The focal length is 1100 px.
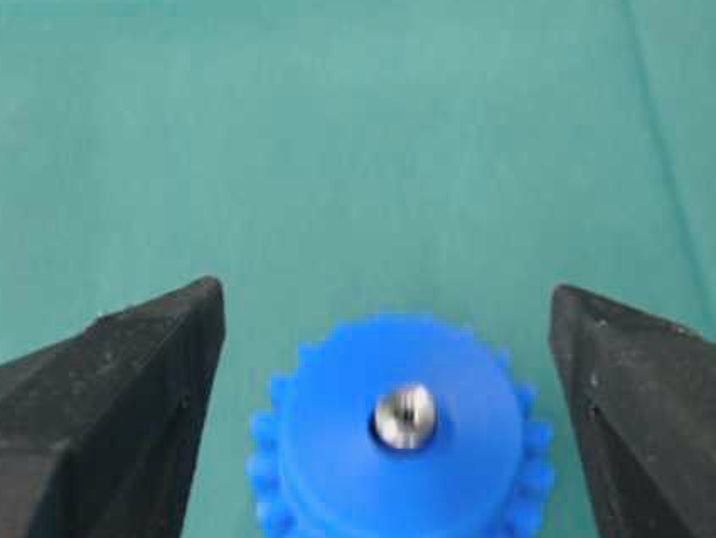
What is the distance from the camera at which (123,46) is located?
32.1 cm

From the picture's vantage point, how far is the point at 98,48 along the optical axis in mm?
321

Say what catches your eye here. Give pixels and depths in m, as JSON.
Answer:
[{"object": "small gear", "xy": [401, 466], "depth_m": 0.210}]

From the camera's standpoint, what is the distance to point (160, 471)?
0.430ft

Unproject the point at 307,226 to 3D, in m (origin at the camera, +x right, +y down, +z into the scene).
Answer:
(-0.013, -0.011, 0.290)

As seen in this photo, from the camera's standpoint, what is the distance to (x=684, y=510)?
0.109 metres

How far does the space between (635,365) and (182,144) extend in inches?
7.98

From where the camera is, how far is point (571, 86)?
0.310 m

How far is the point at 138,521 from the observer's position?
12.5 centimetres

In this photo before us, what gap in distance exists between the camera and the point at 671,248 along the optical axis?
28.3 centimetres

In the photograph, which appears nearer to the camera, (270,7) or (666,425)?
(666,425)

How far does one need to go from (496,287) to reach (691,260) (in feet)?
0.170

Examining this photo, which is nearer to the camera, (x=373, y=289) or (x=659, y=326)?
(x=659, y=326)

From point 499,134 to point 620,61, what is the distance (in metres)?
0.044

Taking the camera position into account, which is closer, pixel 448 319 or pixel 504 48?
pixel 448 319

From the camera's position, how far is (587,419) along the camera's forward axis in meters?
0.147

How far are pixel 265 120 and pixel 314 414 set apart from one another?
0.116 meters

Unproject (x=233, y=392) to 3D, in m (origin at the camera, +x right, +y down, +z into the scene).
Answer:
(-0.030, 0.030, 0.267)
